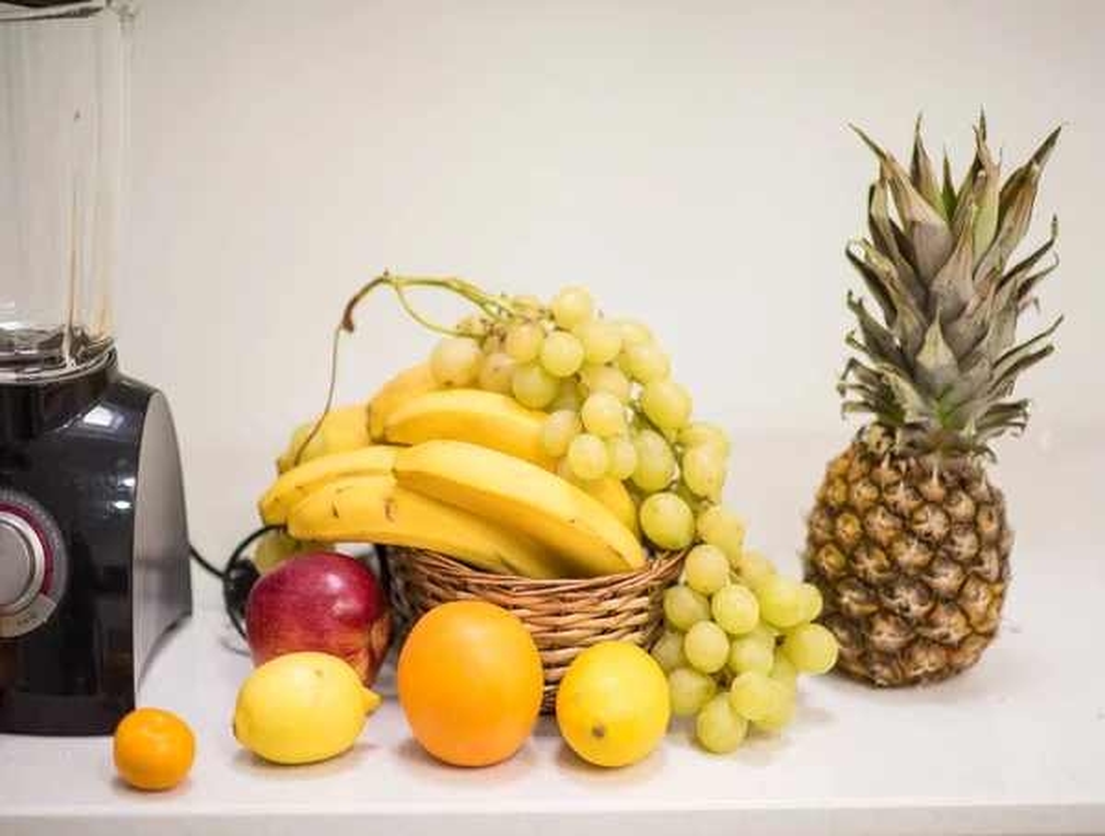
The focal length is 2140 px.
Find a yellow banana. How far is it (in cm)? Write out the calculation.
Position in the image: (413, 525)
Edge pixels: (299, 503), (555, 566)
Span in pixels = √((555 − 299)² + (566 − 503)²) = 264 px
True span ≈ 14.5 cm
Distance from the camera = focal length × true span ÷ span in pixels = 2140 × 14.5 ÷ 264 = 117.5 cm
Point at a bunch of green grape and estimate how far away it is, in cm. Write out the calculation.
Position in the image: (669, 490)
Edge pixels: (522, 299), (790, 715)
Span in pixels = √((790 − 522)² + (715 − 299)²) = 495 px
True span ≈ 27.2 cm
Distance from the camera = focal length × true span ÷ span in pixels = 2140 × 27.2 ÷ 495 = 117.6 cm
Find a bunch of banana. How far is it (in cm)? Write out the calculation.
Position in the image: (450, 488)
Edge pixels: (288, 455), (634, 522)
Span in pixels = √((634 − 288)² + (522 − 455)²) = 352 px
True span ≈ 19.4 cm
Distance from the camera = focal length × true span ÷ span in pixels = 2140 × 19.4 ÷ 352 = 117.9 cm
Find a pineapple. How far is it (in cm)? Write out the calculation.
Position in the image: (930, 420)
Edge pixels: (892, 680), (980, 122)
Span in pixels = √((980 − 892)² + (680 − 122)²) = 565 px
True span ≈ 31.2 cm
Distance from the camera = focal length × true span ÷ span in pixels = 2140 × 31.2 ÷ 565 = 118.2 cm
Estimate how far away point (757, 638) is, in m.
1.157
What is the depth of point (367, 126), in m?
1.606
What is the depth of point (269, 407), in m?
1.583
